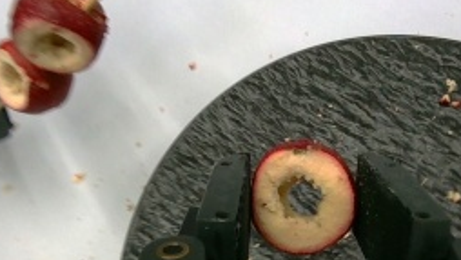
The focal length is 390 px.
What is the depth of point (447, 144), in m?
0.164
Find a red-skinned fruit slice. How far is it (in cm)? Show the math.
Location: (300, 162)
Edges: (304, 140), (304, 253)
Size in the image = 253 − 140 = 113 px
True size ≈ 2.9 cm
Distance = focal length × true size ÷ size in the image = 390 × 2.9 ÷ 113 = 10.0 cm
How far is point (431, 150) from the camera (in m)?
0.165
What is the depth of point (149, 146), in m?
0.220
